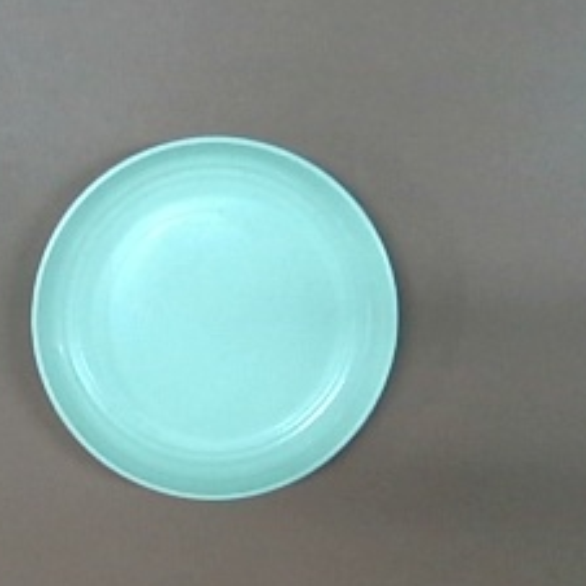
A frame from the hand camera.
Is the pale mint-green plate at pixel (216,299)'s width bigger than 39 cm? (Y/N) N.
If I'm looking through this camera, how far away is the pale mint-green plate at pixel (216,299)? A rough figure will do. 57 cm.
